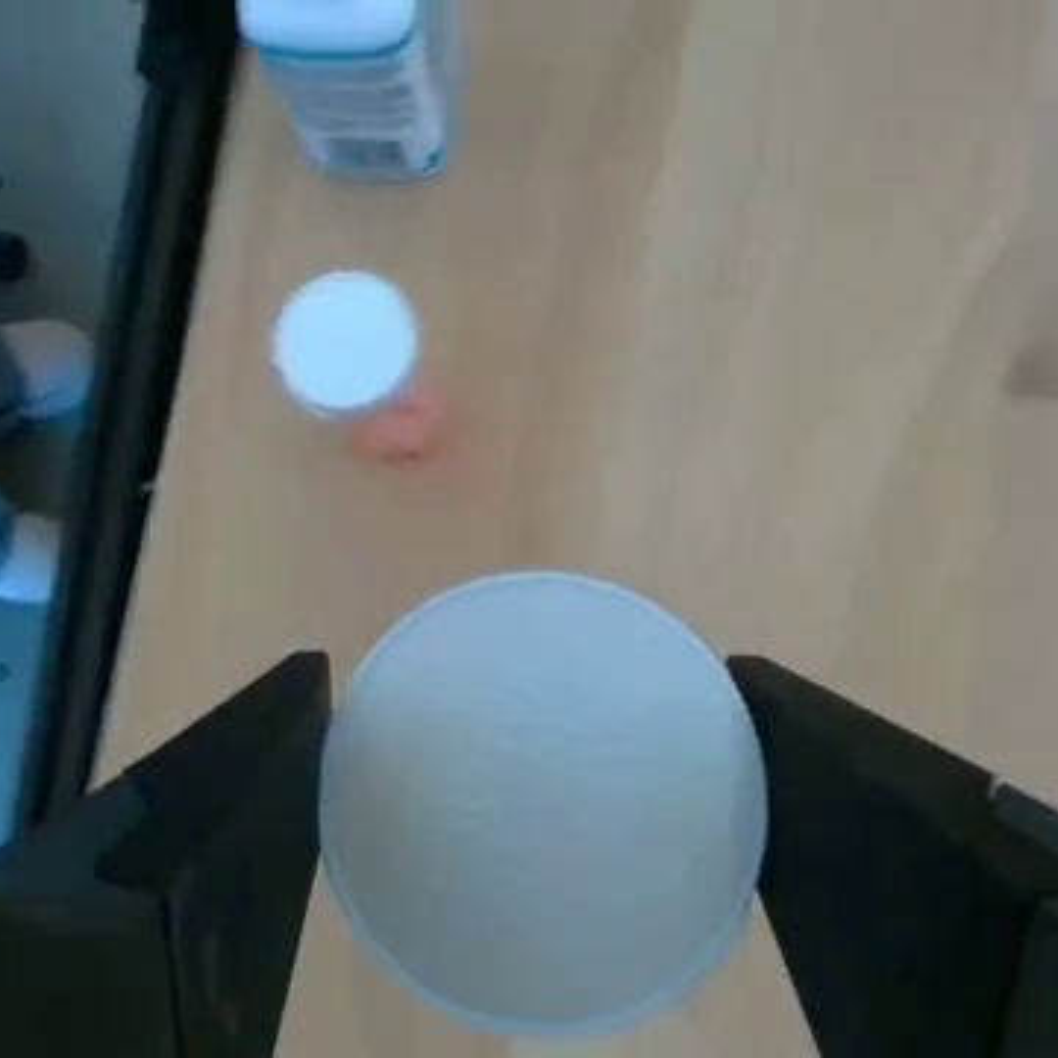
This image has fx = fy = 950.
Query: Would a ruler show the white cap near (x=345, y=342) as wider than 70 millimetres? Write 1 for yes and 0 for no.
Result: 0
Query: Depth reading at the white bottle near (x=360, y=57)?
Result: 192 millimetres.
